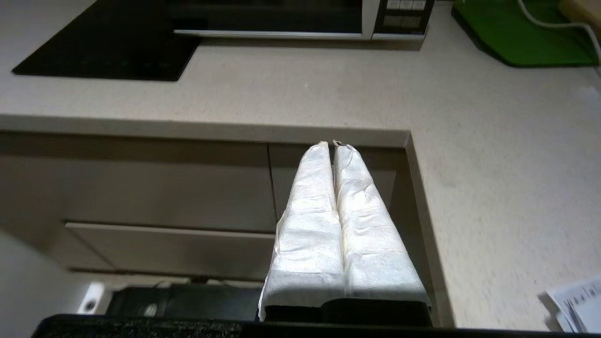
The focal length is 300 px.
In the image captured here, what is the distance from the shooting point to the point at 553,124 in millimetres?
448

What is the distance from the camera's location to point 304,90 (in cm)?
51.8

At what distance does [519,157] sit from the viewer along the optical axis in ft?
1.35

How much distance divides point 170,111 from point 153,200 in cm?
25.7

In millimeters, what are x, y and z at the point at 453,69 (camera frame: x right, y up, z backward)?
(272, 182, -544)

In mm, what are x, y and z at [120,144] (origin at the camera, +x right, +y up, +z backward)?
(-315, 44, -524)

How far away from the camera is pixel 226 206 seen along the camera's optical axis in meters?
0.66

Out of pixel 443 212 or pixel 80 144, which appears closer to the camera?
pixel 443 212

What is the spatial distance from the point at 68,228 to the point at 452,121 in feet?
3.11

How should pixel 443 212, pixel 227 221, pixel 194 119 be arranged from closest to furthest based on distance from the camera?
pixel 443 212
pixel 194 119
pixel 227 221

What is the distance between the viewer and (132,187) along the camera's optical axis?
0.63 meters

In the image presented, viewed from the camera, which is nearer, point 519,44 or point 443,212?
point 443,212

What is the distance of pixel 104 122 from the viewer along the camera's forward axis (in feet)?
1.61

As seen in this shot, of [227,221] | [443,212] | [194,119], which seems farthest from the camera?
[227,221]

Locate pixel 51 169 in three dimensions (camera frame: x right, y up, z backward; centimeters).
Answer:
(-48.9, 0.1, -58.8)

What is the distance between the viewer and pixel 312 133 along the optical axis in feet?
1.52

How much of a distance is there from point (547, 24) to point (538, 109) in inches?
10.91

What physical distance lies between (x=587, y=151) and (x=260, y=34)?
55.0 cm

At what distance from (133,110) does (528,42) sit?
741 millimetres

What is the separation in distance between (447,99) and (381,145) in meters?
0.14

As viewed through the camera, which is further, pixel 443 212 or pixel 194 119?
pixel 194 119

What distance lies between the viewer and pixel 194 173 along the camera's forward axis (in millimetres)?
575

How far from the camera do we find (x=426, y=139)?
434mm
